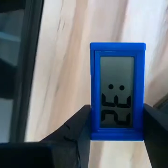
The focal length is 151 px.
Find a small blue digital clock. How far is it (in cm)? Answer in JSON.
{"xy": [118, 91], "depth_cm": 9.2}
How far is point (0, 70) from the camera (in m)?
0.184
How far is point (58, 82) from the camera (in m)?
0.173
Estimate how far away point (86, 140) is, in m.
0.077
